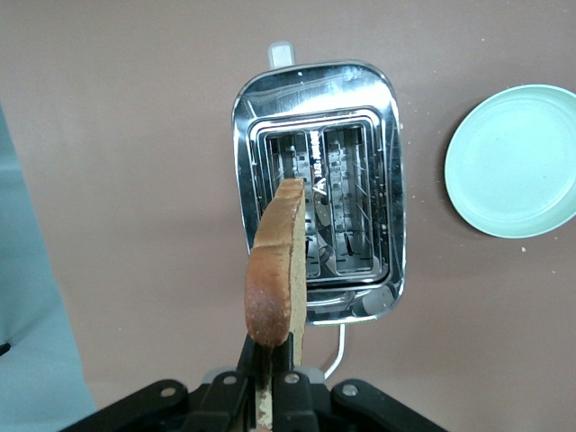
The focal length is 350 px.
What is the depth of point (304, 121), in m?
0.30
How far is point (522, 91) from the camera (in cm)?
43.4
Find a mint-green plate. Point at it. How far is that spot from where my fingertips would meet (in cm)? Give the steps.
Where the fingertips would meet: at (269, 351), depth ≈ 16.4 cm
Mint-green plate: at (510, 157), depth ≈ 46.6 cm
Forward = object depth − fingertip depth = 46.6 − 16.4 = 30.2 cm
Right of the fingertips ≈ 30.7 cm
Down from the fingertips ≈ -14.6 cm
Straight-line distance = √(forward² + right² + down²) = √(30.2² + 30.7² + (-14.6)²) = 45.5 cm
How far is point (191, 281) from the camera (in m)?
0.55
